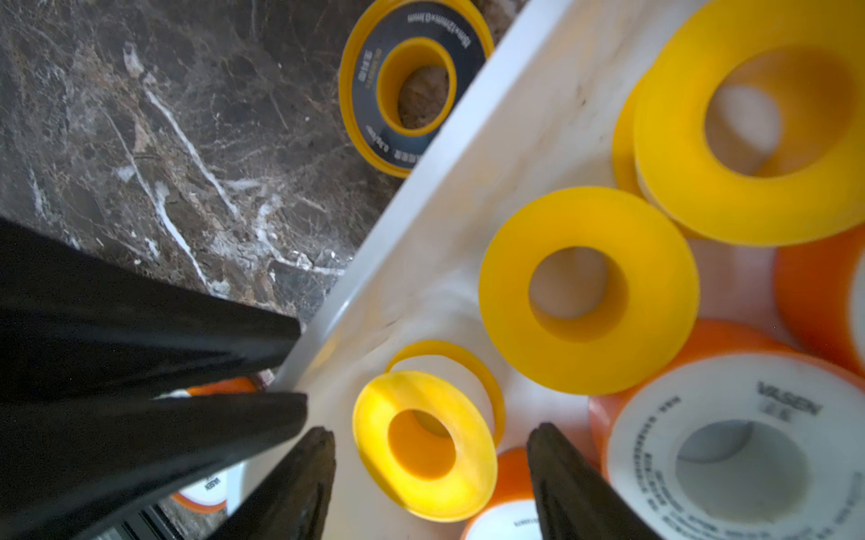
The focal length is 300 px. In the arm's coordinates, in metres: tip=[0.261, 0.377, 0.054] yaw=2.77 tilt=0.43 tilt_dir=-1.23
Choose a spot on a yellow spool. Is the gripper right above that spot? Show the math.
Yellow spool: pixel (424, 444)
Going straight down, the gripper lands at: (443, 416)
Gap right in the image ≈ -0.010 m
Gap up in the image ≈ -0.019 m
Image right, in the arm's axes = (cos(yaw), sin(yaw)) = (cos(2.77), sin(2.77)) = (-0.932, 0.363)
Image up, in the arm's axes = (-sin(yaw), cos(yaw)) = (-0.363, -0.932)
Move = gap right × image right + gap up × image up = -0.010 × (-0.932, 0.363) + (-0.019) × (-0.363, -0.932) = (0.016, 0.014) m
New position = tip + move = (0.261, 0.377) + (0.016, 0.014) = (0.277, 0.391) m
Distance to move = √(0.016² + 0.014²) = 0.021 m
Lined up (within 0.02 m)? 0.021 ≥ 0.02, so no
